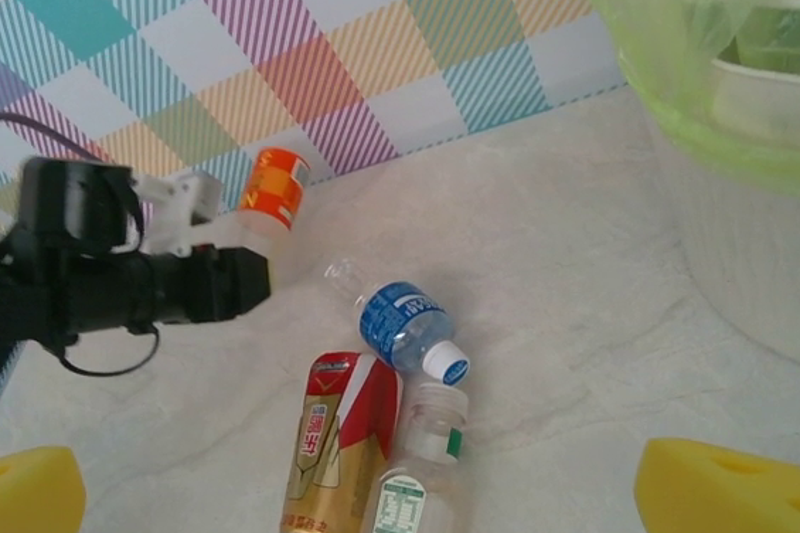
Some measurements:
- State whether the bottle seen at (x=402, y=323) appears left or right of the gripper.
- Right.
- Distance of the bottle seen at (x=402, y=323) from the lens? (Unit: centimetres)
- 43.4 cm.
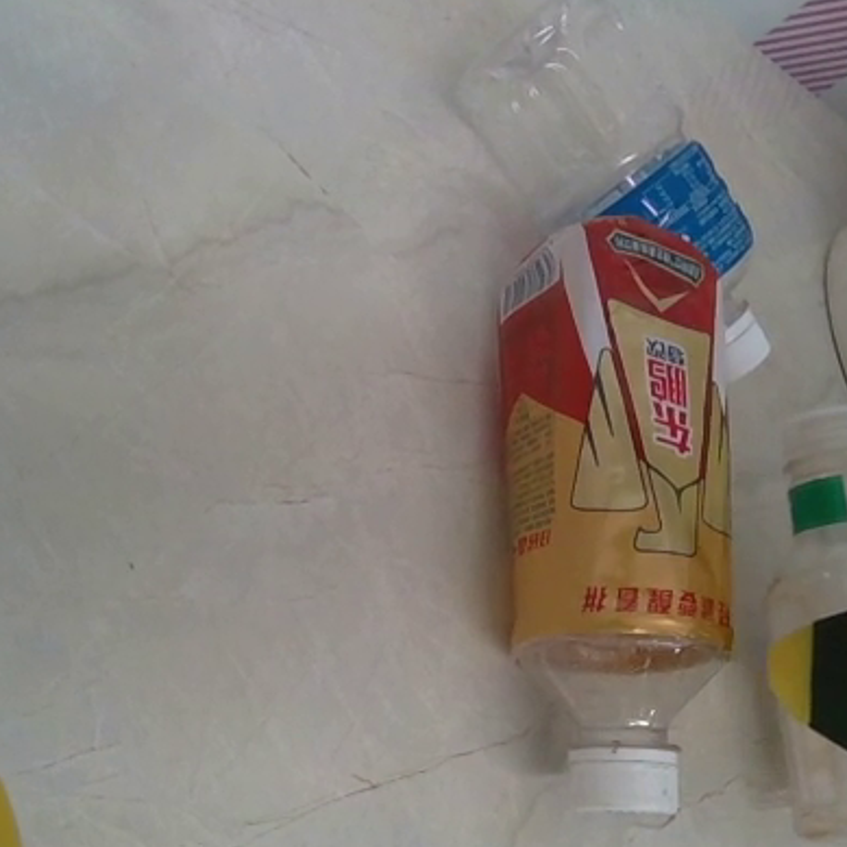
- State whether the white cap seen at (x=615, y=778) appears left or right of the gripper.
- Right.
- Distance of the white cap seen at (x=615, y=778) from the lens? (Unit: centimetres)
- 22.9 cm.
